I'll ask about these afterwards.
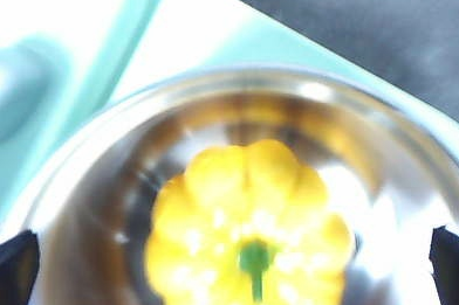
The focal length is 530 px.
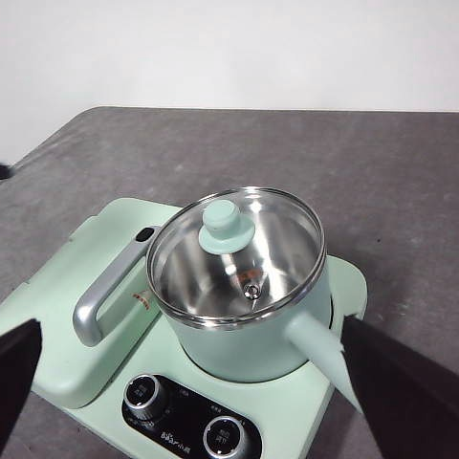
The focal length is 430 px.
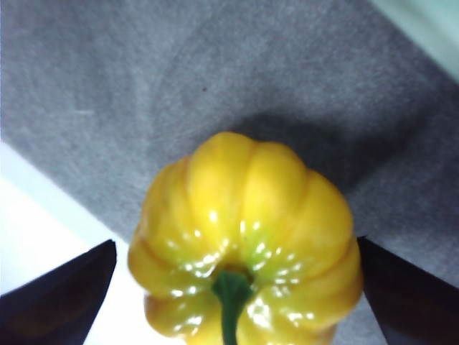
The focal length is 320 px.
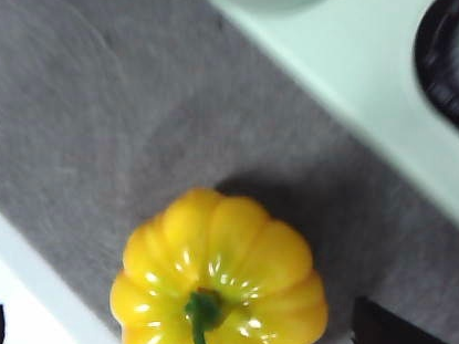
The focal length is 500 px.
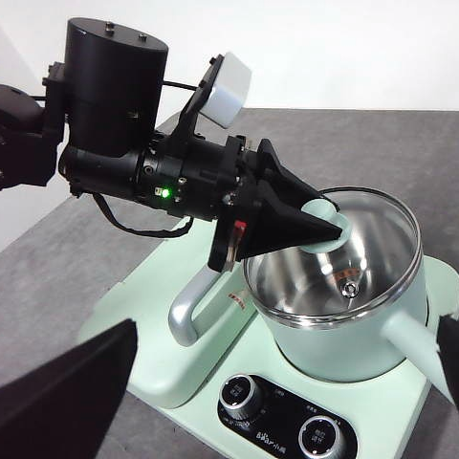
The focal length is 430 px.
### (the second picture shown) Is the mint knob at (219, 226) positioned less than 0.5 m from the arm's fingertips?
yes

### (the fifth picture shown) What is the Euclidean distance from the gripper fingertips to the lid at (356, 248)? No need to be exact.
around 0.28 m

